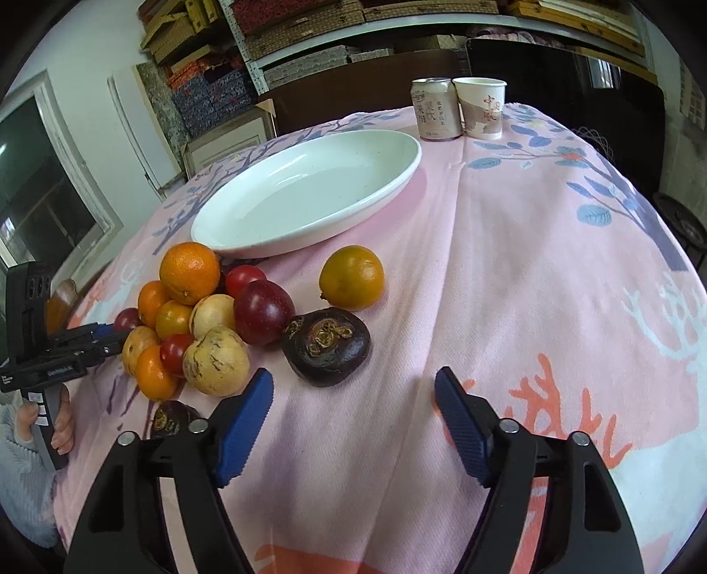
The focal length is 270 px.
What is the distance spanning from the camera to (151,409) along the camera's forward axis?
0.504ft

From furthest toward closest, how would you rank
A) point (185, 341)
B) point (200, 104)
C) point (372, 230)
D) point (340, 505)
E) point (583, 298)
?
point (200, 104)
point (372, 230)
point (185, 341)
point (583, 298)
point (340, 505)

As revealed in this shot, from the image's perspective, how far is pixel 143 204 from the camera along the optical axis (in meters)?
1.06

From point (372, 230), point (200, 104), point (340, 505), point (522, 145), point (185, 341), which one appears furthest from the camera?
point (200, 104)

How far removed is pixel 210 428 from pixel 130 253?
0.49 meters

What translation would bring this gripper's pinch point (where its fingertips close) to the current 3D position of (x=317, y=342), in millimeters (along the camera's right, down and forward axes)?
(-20, -16, 3)

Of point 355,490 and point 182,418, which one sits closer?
point 355,490

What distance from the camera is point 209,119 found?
112.6cm

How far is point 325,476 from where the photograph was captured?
0.10 m

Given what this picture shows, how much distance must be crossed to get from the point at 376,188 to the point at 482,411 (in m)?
0.22

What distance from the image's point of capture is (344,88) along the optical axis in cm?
87.4

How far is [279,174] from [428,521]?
0.39 meters

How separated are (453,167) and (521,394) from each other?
0.24 meters

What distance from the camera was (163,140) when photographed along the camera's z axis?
1062mm

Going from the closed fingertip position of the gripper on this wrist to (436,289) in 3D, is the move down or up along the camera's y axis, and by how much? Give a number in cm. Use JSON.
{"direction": "up", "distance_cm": 4.3}

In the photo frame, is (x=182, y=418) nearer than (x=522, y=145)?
Yes

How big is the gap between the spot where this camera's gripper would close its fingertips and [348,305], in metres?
0.04

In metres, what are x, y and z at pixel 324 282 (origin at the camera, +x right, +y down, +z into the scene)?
(-0.017, -0.011, 0.153)

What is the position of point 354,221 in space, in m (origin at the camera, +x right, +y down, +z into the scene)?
(0.000, -0.057, 0.190)

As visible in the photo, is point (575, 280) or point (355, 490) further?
point (575, 280)

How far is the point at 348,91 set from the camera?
88.1 centimetres

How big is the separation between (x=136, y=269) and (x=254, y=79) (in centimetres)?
114.2

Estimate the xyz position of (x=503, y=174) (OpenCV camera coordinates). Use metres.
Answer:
(0.143, -0.122, 0.214)

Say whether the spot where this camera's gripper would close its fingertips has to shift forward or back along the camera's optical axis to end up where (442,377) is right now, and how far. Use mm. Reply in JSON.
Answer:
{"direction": "back", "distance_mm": 24}

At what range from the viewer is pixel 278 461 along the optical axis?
4.50 inches

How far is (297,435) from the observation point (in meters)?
0.12

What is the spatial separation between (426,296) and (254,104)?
1.46m
